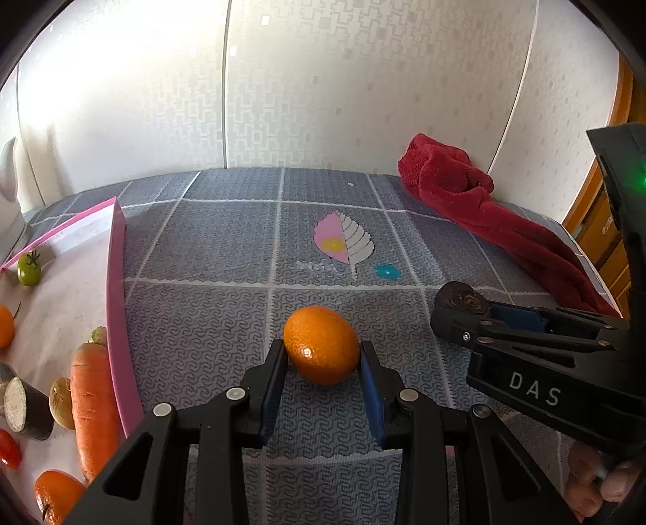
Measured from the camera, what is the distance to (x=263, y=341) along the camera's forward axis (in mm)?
132

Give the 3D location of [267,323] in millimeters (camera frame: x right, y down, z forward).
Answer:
(-31, 24, 140)

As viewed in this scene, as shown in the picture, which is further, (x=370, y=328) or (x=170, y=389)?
(x=370, y=328)

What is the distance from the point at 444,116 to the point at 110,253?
37.9 centimetres

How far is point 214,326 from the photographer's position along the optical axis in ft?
0.436

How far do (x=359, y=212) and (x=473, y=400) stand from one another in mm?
185

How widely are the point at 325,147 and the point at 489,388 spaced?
0.963ft

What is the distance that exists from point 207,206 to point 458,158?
0.949ft

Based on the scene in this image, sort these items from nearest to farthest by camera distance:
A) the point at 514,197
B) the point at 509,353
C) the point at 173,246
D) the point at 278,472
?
the point at 509,353, the point at 278,472, the point at 173,246, the point at 514,197

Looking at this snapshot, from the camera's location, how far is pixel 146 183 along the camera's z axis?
233mm

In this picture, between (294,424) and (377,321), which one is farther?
(377,321)

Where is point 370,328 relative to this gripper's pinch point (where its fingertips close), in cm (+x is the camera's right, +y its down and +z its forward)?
(3.0, -0.7, 1.5)

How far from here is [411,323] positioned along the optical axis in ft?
0.497

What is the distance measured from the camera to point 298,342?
10.6 centimetres

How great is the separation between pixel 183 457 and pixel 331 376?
0.069 m

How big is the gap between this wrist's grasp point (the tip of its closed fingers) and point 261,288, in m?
0.055

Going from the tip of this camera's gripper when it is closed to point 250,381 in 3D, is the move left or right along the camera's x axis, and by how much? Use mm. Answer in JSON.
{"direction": "left", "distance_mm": 26}

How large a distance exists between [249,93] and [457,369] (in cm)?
31.9

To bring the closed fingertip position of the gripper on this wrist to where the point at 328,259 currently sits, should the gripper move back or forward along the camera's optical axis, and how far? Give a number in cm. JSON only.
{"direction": "forward", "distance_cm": 5.1}

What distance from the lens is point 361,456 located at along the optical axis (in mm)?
97

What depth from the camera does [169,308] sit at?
135 mm

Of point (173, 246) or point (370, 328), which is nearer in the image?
point (370, 328)

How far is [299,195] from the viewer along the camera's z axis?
0.775ft

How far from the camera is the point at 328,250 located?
187 millimetres

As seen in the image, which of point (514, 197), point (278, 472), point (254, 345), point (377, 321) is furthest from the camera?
point (514, 197)

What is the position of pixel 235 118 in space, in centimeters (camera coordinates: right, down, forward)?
(-9.9, -18.7, 22.9)

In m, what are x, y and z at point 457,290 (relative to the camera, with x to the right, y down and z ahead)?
(0.090, 0.006, 0.147)
